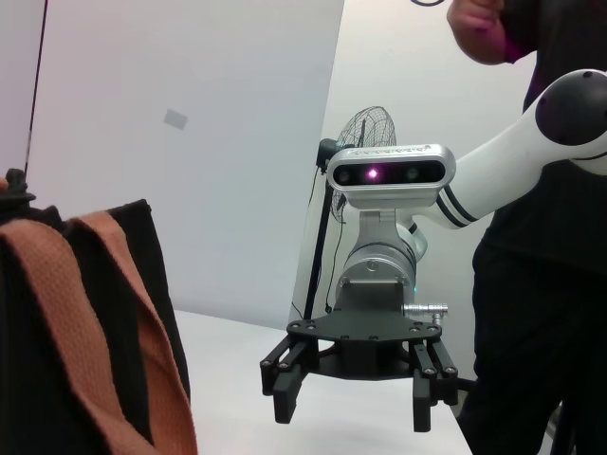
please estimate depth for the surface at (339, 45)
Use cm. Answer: ~272.1 centimeters
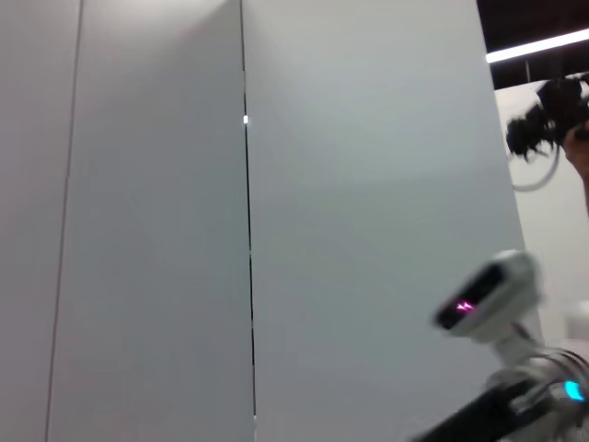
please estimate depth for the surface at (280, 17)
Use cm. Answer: ~103.1 centimeters
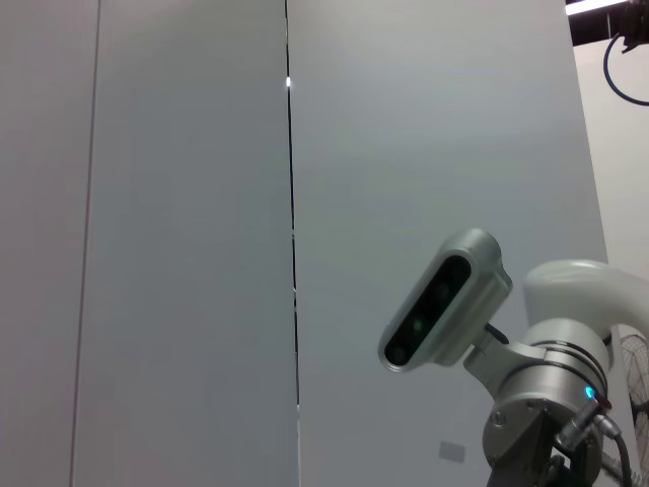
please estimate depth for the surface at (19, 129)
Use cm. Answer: ~45.1 centimeters
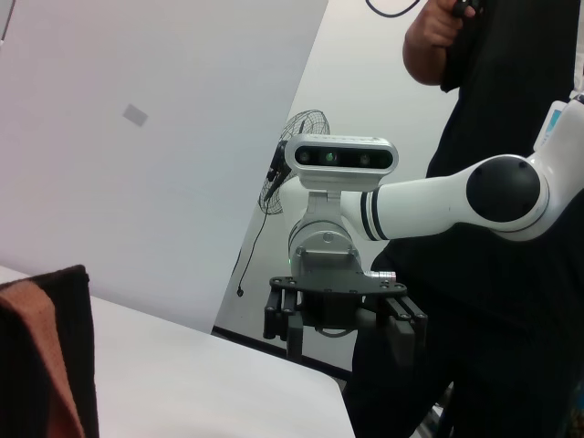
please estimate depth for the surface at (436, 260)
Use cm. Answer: ~89.2 centimeters
